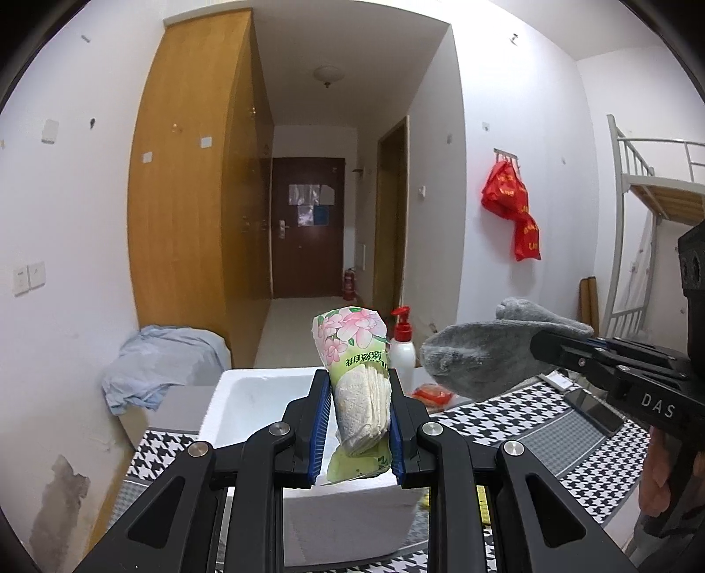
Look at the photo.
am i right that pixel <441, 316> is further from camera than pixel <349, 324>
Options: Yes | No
Yes

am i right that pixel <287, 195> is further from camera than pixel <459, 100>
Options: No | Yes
Yes

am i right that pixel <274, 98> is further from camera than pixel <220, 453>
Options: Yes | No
Yes

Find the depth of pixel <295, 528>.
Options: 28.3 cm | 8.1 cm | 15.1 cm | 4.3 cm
15.1 cm

